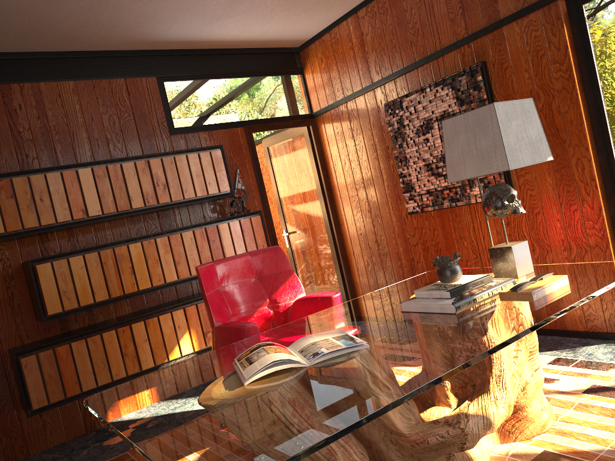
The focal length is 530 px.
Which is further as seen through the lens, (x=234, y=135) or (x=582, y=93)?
(x=234, y=135)

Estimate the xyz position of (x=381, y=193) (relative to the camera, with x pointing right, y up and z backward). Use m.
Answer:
(0.61, 0.30, -4.37)

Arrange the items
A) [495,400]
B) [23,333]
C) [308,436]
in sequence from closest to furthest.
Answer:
1. [308,436]
2. [495,400]
3. [23,333]

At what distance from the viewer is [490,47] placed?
10.8 ft

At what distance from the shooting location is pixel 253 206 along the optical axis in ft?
14.5

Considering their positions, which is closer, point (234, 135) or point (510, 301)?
point (510, 301)

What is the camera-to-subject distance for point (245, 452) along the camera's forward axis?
1155 millimetres

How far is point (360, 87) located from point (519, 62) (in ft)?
4.64

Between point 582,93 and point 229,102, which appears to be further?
point 229,102

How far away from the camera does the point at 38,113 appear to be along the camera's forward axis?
3.59m

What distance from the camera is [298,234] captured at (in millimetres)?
5253

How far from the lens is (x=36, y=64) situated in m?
3.61

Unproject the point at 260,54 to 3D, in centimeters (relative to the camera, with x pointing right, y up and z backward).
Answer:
(-41, 153, -461)

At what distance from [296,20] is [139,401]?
10.8 ft

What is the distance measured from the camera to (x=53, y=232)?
3479mm

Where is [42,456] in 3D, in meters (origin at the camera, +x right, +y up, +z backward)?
(-1.64, -1.40, -3.31)

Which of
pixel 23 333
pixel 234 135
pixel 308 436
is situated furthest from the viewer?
pixel 234 135

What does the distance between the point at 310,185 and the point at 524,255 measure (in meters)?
2.92

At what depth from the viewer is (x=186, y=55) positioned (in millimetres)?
4230

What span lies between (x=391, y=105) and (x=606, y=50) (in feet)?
4.93

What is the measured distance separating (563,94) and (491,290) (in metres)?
1.58

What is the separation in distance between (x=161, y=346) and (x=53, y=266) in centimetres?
86

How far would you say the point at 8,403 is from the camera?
3.34 m
